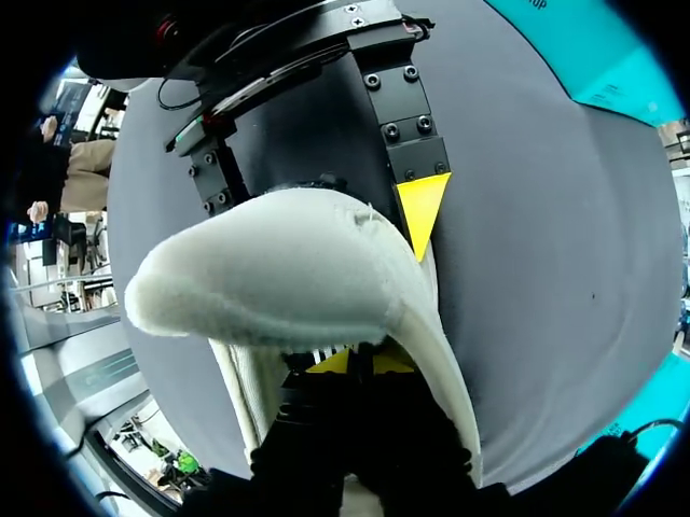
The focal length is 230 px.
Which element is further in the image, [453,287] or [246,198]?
[453,287]

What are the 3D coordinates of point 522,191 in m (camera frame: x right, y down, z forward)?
(0.101, -0.047, 0.111)

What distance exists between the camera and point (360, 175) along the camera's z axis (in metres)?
0.13

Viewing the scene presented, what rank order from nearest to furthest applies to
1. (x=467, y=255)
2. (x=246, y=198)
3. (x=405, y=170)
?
(x=405, y=170) → (x=246, y=198) → (x=467, y=255)

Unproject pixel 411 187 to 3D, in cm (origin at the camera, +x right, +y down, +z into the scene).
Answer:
(1.7, -2.7, 7.5)

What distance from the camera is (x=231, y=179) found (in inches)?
3.55

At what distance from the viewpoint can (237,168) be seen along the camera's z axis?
0.315 ft

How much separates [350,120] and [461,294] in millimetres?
128

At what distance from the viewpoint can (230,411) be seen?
0.17m

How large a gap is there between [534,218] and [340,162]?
0.13 metres

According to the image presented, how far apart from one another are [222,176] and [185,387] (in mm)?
261

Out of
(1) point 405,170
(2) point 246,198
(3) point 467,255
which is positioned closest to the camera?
(1) point 405,170

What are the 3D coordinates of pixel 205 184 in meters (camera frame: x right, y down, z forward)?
(-0.076, -0.039, 0.086)

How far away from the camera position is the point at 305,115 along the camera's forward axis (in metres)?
0.13

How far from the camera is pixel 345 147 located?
126 millimetres

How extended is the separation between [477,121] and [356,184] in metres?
0.09

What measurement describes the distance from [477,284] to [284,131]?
161 mm

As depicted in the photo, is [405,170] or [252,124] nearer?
[405,170]

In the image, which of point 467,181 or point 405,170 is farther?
point 467,181

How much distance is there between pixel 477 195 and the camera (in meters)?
0.12

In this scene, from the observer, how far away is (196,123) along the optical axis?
0.222ft

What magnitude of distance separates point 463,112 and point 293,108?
116mm

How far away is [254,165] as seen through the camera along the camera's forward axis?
0.14m
